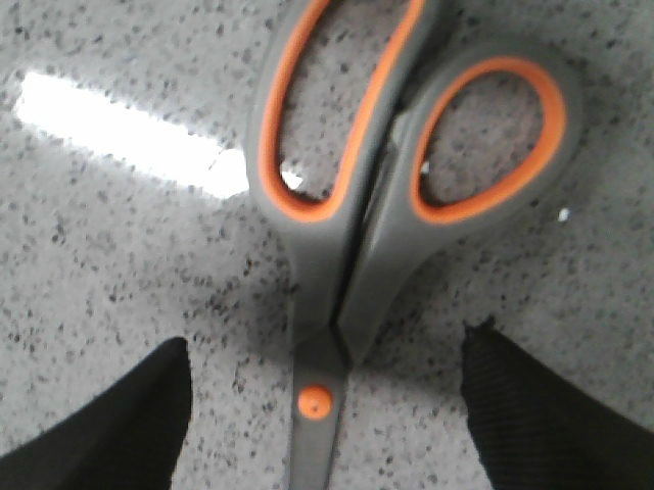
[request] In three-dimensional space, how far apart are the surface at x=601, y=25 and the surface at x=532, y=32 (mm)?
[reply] Roughly 16 millimeters.
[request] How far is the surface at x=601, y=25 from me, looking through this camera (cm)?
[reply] Around 12.4 centimeters.
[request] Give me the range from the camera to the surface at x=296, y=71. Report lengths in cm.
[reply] 12.9 centimeters from the camera.
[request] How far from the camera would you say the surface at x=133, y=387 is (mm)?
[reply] I'd say 90 millimeters.
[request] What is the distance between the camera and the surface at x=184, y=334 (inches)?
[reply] 5.9 inches or so.
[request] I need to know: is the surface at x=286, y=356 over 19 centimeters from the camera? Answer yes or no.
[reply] No
